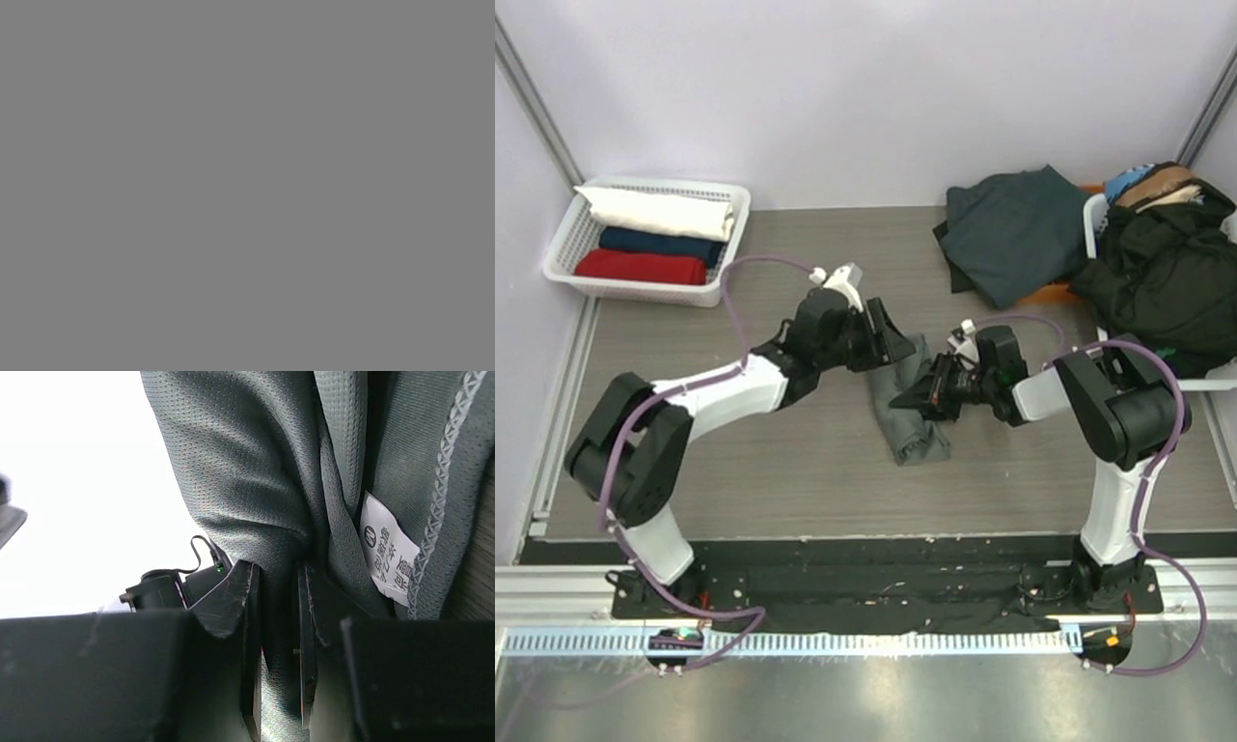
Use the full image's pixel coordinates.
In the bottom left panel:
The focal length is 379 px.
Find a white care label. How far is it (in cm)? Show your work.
Pixel: (386, 546)
Endpoints: (381, 503), (403, 605)
Size in pixels = sqrt((403 - 381)^2 + (605 - 503)^2) = 104 px
Physical size ≈ 3.0 cm
Distance from the camera = focal length * physical size / size in pixels = 379 * 3.0 / 104 = 10.9 cm
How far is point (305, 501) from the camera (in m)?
0.123
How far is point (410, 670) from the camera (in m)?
0.032
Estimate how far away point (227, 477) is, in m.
0.113
